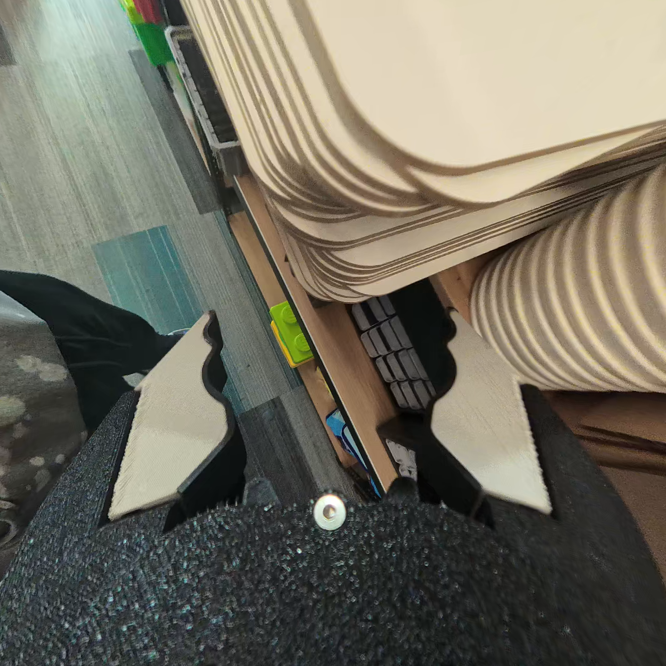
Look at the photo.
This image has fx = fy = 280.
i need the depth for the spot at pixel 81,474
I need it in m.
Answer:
About 0.062 m.
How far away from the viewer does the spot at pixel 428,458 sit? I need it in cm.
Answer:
About 7.1 cm.
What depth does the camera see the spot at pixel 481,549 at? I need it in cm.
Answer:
About 4.7 cm.
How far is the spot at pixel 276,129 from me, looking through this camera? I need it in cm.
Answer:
About 6.3 cm.
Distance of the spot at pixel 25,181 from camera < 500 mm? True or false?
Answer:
False.
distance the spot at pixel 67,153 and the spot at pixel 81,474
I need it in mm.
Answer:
About 1815 mm.
